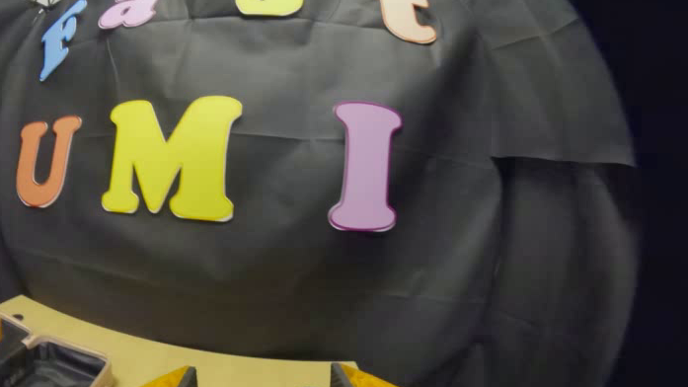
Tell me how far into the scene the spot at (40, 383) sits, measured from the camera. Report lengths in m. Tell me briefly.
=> That's 0.252 m.
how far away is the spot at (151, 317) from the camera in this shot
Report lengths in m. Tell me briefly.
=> Estimated at 0.620 m.
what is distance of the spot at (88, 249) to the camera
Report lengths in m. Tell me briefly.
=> It's roughly 0.602 m from the lens.
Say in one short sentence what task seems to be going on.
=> The gripper seems to be working at a table in front of a dark cloth with colourful letters on it, but the exact task isn't clear.
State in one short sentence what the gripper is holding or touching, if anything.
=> The gripper doesn't appear to be holding anything.
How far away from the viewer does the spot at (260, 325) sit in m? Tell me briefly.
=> The depth is 0.691 m.
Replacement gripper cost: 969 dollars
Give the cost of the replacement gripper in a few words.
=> 969 dollars
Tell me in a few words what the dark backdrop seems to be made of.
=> Black fabric, by the look of it.
